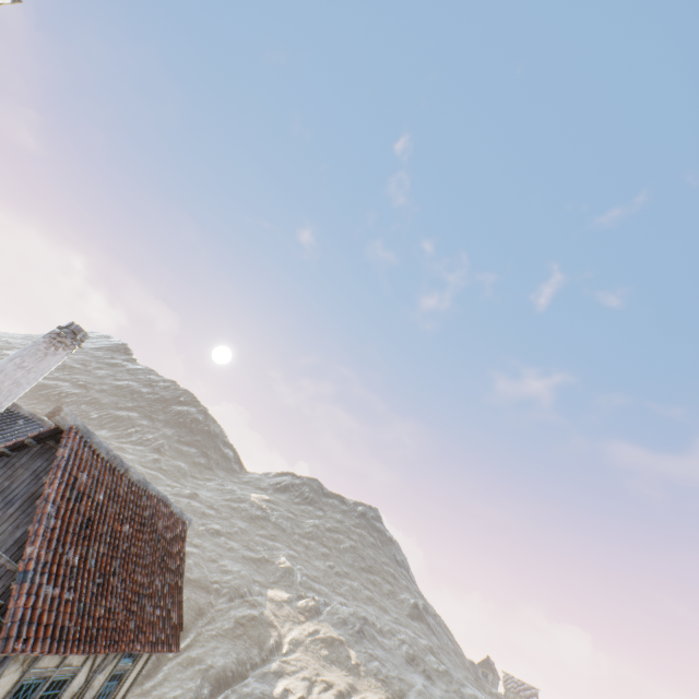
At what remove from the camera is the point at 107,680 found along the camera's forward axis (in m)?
8.43

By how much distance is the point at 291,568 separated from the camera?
59.8 m

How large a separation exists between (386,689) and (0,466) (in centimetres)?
4992

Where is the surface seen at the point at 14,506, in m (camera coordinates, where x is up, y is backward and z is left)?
(-2.98, -6.65, 6.37)

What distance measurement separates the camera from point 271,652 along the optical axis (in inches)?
1454

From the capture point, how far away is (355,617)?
53.1 metres

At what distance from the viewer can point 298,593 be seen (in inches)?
2114

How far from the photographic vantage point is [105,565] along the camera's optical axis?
26.0 feet

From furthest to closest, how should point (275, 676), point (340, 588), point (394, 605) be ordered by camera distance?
point (394, 605) > point (340, 588) > point (275, 676)

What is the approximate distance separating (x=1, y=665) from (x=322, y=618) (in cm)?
5507

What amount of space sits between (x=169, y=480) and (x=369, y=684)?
55.4 m

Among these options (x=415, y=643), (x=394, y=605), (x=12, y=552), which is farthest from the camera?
(x=394, y=605)

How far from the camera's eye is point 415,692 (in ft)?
139

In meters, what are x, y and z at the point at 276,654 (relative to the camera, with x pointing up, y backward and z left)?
(-32.75, -37.50, 7.79)

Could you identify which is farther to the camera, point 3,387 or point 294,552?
point 294,552

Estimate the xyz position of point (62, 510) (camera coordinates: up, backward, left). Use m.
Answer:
(-3.16, -6.85, 5.62)

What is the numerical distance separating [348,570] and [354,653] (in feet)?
117

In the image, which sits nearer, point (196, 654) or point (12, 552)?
point (12, 552)

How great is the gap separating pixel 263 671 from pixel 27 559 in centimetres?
3749

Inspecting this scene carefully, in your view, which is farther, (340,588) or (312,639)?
(340,588)

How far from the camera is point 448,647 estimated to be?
77.3 metres

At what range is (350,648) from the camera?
1768 inches

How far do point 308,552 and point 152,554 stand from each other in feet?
247
